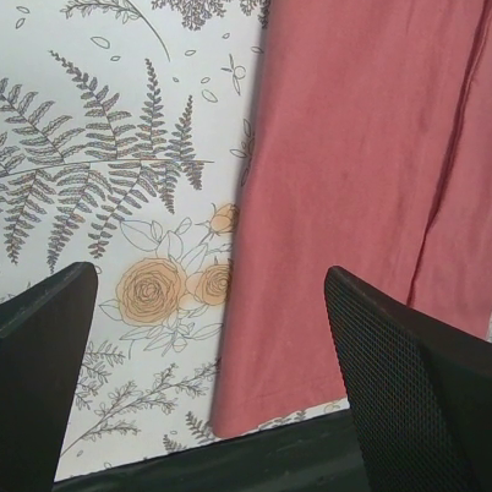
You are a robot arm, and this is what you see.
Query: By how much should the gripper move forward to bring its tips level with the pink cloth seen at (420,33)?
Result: 0.192 metres
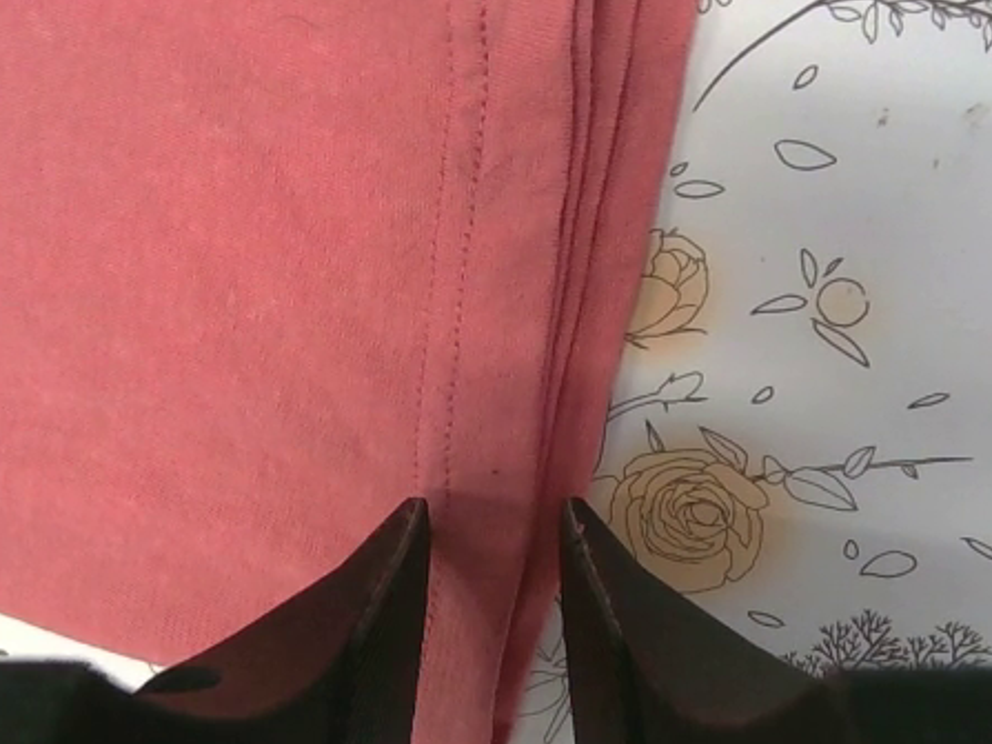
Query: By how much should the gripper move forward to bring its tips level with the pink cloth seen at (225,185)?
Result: 0.046 metres
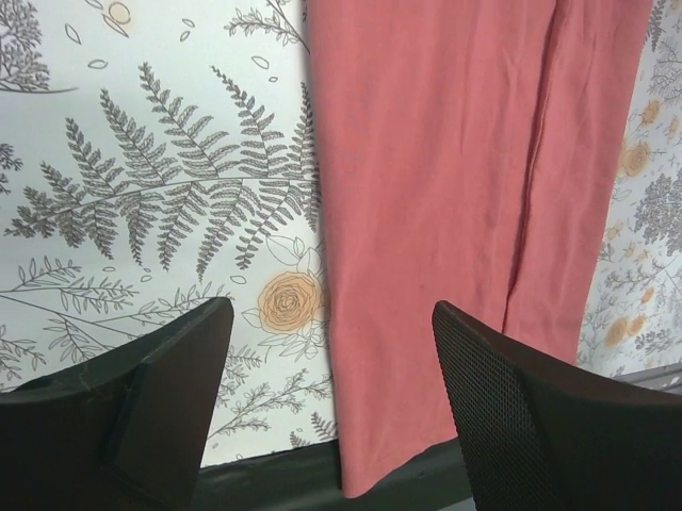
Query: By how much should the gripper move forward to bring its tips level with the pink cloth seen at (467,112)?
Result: 0.149 metres
